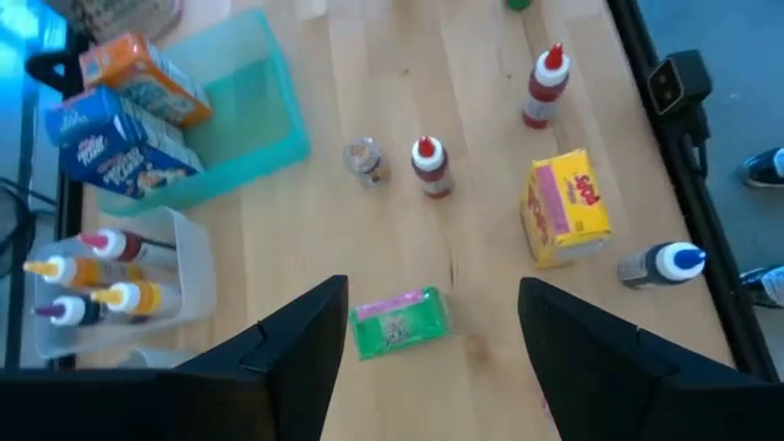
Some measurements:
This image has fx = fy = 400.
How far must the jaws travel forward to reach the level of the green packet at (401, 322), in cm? 15.7 cm.
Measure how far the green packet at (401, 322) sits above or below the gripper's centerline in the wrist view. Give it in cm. Down: 11.5 cm.
